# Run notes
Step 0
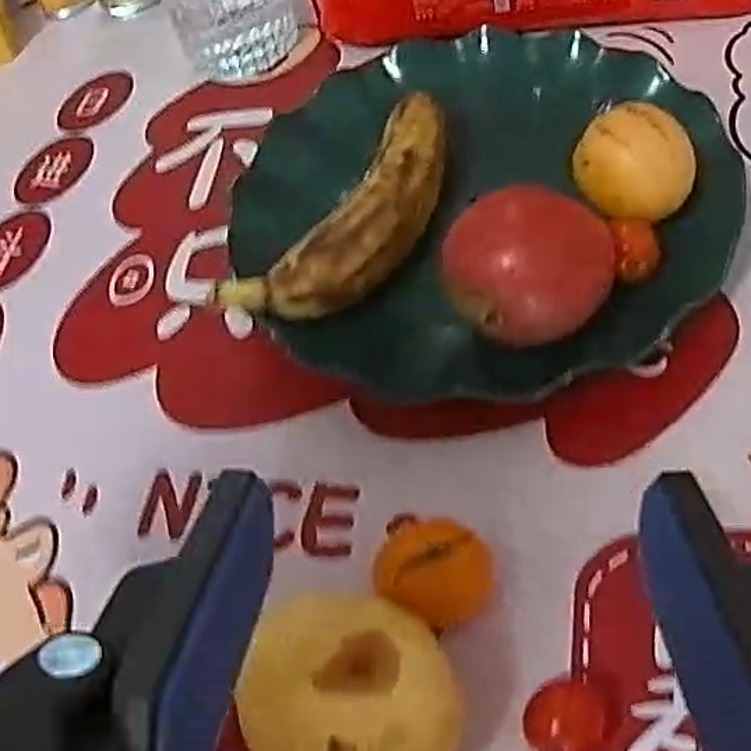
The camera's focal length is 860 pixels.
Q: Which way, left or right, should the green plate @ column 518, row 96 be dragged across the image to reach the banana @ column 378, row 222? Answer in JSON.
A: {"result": "left"}
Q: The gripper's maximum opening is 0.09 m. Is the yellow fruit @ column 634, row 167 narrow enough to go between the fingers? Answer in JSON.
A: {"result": true}
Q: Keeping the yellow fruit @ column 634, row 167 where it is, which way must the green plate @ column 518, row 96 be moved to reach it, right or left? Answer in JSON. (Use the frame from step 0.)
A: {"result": "right"}
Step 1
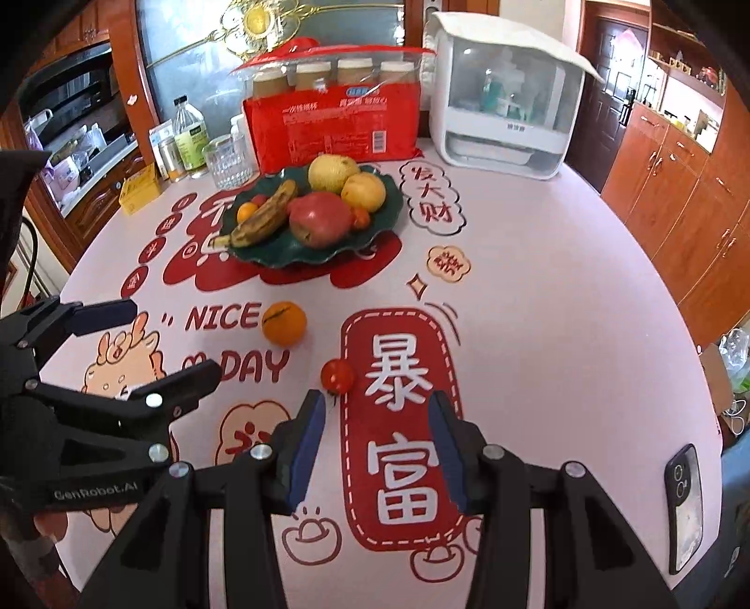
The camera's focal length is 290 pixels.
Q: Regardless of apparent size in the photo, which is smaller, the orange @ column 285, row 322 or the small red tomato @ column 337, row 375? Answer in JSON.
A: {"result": "small red tomato"}
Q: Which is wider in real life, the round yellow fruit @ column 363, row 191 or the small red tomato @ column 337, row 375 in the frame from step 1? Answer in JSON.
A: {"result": "round yellow fruit"}
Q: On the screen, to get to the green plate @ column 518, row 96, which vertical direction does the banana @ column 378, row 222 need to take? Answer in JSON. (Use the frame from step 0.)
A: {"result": "up"}
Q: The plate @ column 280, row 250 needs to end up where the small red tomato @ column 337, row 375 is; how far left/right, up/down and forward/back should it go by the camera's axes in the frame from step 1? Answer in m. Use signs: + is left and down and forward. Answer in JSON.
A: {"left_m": -0.082, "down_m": 0.123, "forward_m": -0.099}
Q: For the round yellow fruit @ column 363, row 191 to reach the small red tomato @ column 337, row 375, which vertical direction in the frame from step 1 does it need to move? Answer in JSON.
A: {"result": "down"}
